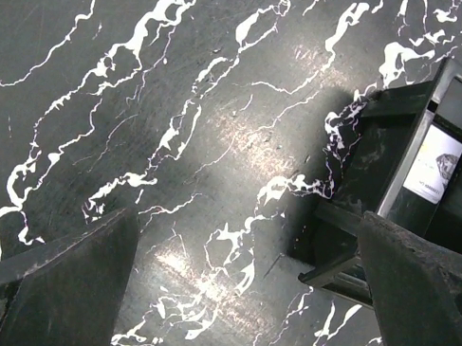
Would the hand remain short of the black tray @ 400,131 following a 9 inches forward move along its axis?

no

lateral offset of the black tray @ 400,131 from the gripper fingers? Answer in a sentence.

The off-center distance of the black tray @ 400,131 from the gripper centerline is 10.5 centimeters right.

